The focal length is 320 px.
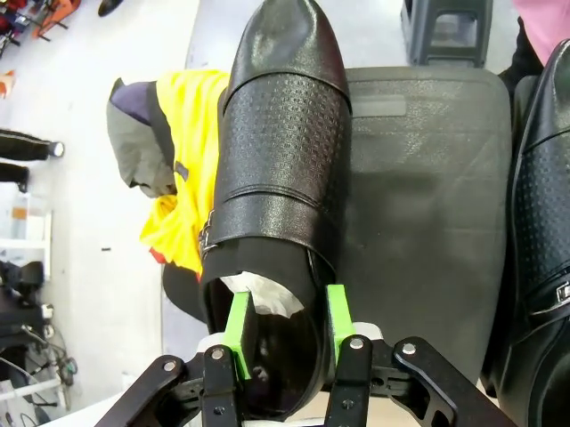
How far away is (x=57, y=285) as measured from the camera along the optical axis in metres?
1.85

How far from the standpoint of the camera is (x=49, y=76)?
2105 mm

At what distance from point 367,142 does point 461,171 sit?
6.7 cm

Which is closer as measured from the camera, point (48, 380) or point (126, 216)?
point (126, 216)

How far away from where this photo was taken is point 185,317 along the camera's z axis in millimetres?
1452

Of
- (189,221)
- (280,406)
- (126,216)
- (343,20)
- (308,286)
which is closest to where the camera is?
(308,286)

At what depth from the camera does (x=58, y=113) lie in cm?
197.6

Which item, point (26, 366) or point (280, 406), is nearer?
point (280, 406)

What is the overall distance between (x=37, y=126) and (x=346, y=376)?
302.8cm

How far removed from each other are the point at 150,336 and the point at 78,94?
1772mm

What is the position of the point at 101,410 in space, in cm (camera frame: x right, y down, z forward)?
(-93.8, 97.1, 123.3)

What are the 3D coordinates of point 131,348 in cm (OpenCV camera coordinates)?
(-86.8, 72.5, 156.3)

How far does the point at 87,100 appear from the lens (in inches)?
73.04

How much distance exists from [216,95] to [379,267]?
470mm

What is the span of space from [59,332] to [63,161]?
4.081 feet

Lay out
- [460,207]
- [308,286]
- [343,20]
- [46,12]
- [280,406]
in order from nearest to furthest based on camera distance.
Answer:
[308,286], [280,406], [460,207], [343,20], [46,12]

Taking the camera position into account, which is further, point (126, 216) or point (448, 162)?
point (126, 216)

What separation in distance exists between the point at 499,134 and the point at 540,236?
7.2cm

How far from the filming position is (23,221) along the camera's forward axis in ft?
6.27

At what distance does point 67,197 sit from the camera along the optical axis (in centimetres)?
184.9

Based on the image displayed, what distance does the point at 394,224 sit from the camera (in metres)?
0.21

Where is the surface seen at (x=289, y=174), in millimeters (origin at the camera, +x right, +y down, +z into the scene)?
(1, -21, 156)

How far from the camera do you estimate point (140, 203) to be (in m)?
1.61
